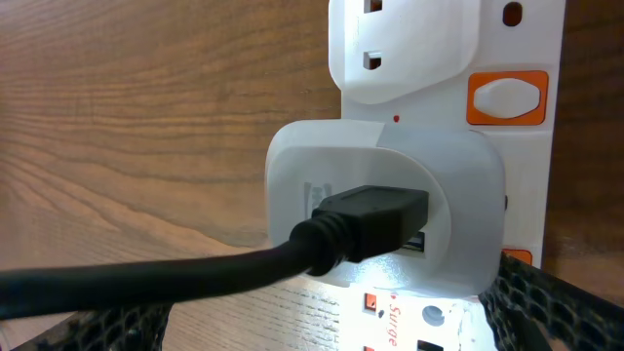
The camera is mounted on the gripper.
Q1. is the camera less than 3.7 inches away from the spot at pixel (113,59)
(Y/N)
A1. N

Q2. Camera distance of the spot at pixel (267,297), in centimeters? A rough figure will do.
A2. 18

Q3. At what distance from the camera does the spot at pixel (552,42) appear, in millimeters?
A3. 88

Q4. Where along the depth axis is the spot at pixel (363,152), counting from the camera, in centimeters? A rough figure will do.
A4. 8

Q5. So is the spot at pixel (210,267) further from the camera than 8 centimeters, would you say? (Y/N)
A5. N

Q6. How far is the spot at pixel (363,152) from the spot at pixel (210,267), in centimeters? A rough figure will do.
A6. 5

